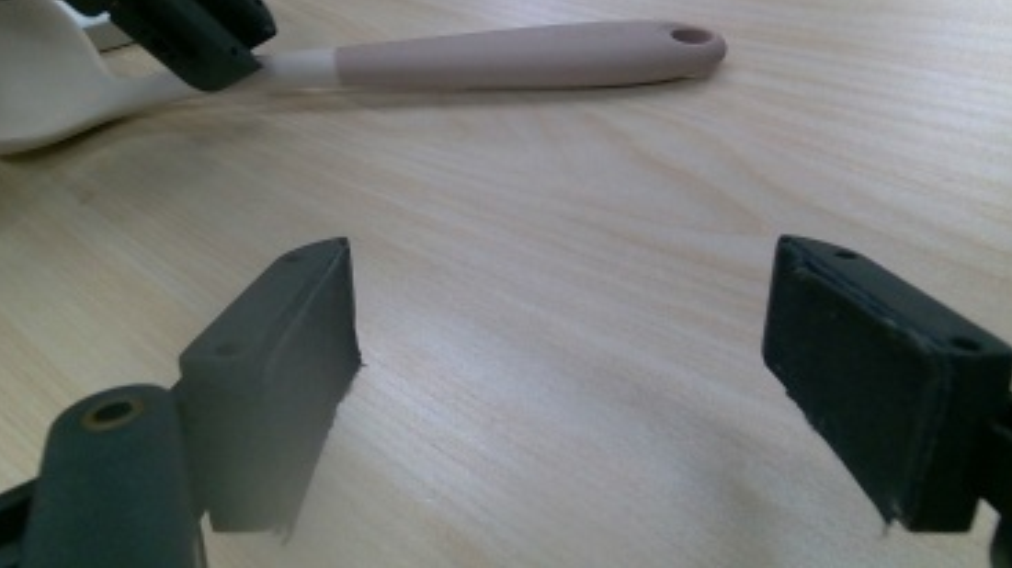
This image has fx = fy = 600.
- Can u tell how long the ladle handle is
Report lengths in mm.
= 131
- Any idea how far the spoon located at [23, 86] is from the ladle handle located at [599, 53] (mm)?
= 204
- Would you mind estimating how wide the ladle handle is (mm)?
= 20
